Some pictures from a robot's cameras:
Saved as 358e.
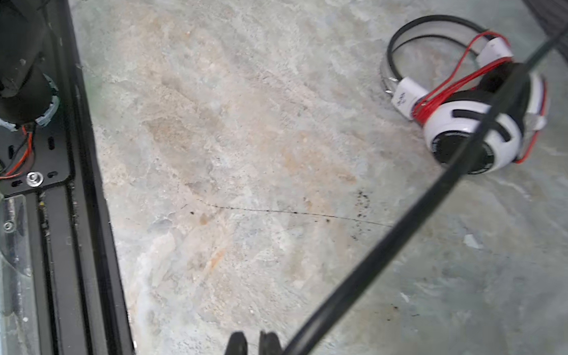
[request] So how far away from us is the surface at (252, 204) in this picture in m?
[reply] 0.401 metres.
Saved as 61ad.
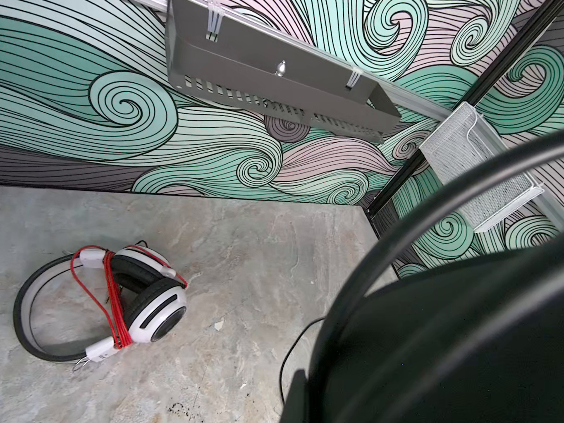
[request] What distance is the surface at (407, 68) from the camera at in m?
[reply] 0.621 metres.
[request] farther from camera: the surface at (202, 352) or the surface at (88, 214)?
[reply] The surface at (88, 214).
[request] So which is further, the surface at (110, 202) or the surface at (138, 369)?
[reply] The surface at (110, 202).
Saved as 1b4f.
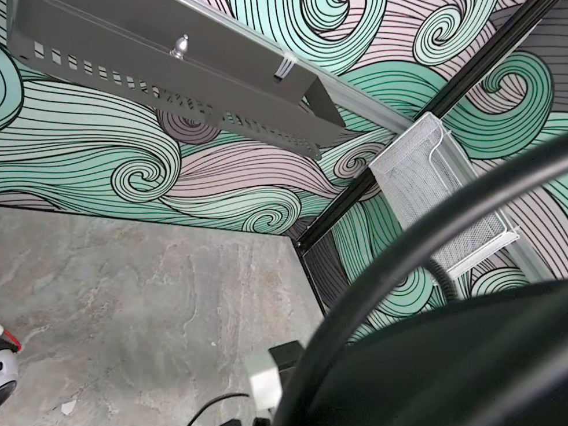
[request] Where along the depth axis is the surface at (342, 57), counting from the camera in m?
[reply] 0.673 metres.
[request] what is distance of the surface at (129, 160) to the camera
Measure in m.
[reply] 0.674 metres.
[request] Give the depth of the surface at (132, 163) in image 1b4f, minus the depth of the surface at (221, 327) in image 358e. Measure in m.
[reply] 0.321 metres.
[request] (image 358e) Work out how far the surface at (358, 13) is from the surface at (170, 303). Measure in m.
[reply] 0.459 metres.
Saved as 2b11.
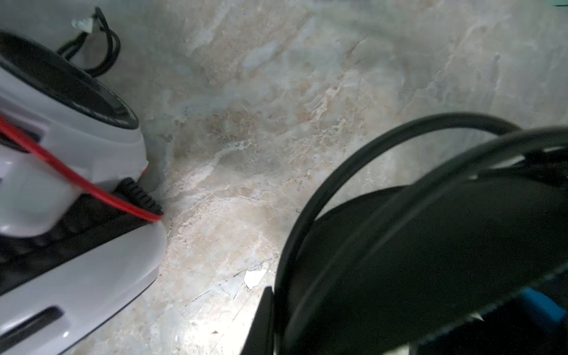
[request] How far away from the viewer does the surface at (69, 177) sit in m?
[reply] 0.078 metres.
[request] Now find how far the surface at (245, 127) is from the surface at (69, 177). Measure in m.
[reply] 0.115 metres.
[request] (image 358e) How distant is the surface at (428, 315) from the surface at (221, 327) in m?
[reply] 0.228 metres.
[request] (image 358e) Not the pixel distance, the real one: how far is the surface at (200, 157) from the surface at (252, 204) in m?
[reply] 0.081 metres.
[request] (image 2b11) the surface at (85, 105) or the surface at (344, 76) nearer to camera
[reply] The surface at (85, 105).
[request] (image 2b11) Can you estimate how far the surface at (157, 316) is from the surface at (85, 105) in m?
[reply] 0.154 metres.
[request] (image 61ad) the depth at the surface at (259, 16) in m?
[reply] 0.487 metres.
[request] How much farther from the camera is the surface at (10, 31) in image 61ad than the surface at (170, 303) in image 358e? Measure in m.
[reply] 0.088 metres.
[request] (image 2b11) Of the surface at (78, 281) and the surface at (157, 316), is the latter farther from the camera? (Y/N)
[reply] Y.
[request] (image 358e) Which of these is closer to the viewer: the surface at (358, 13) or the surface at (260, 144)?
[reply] The surface at (260, 144).
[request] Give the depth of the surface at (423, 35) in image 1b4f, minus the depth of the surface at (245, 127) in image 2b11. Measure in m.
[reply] 0.527 metres.
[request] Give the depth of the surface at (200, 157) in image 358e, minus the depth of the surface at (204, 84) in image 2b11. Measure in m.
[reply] 0.239 metres.
